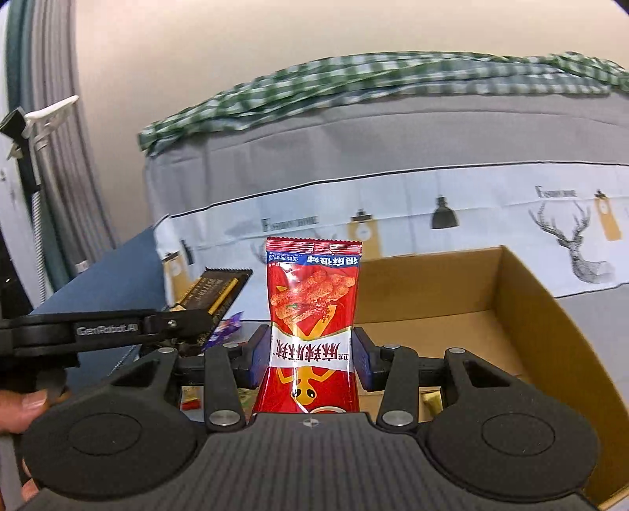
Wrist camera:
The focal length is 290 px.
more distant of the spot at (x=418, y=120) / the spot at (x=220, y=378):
spot at (x=418, y=120)
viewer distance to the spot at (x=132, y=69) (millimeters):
705
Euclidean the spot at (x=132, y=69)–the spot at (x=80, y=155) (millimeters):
358
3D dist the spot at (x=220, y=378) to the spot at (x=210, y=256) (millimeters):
629
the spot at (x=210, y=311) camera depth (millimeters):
210
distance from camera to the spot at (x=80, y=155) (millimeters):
770
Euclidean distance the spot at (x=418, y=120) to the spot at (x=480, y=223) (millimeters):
246
